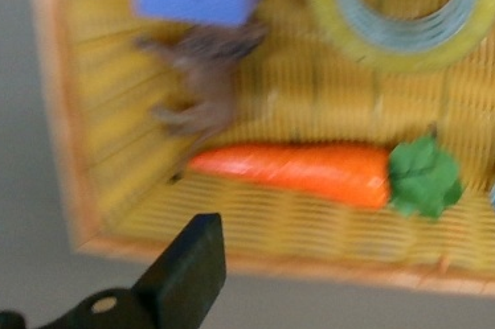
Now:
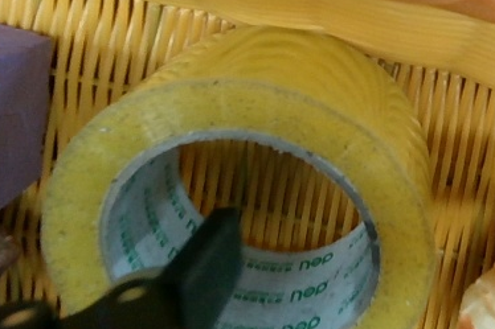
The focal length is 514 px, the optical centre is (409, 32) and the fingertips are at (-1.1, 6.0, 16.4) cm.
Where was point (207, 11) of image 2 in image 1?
out of view
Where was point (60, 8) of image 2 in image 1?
out of view
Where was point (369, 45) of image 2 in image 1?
out of view
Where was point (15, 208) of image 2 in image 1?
[255, 11]
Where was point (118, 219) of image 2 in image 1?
out of view
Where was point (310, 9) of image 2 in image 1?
out of view
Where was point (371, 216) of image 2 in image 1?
out of view
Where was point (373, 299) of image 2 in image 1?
[477, 2]
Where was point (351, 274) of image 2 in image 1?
[458, 8]
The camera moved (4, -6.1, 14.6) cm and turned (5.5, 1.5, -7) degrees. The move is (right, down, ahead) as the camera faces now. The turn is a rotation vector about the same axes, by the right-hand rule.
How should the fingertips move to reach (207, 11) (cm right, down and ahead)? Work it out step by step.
In image 1: out of view, so can't triangulate
Depth: about 17.8 cm
Right of the camera = (x - centre x) * depth / focal length = (207 - 409) * 17.8 / 514 = -7.0 cm
Down from the camera = (y - centre y) * depth / focal length = (11 - 32) * 17.8 / 514 = -0.7 cm
From the fingertips = (right, down, depth) - fingertips = (-7.0, -0.7, 17.8) - (-1.1, 6.0, 16.4) = (-5.9, -6.7, 1.4) cm
Between the fingers? no
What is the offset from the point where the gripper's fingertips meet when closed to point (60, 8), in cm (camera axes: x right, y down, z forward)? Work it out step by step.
In image 1: out of view, so can't triangulate
Depth: about 18.2 cm
Right of the camera: about -12.5 cm
Down from the camera: about -0.9 cm
From the fingertips = (right, down, depth) - fingertips = (-12.5, -0.9, 18.2) - (-1.1, 6.0, 16.4) = (-11.4, -6.9, 1.8) cm
Between the fingers? no
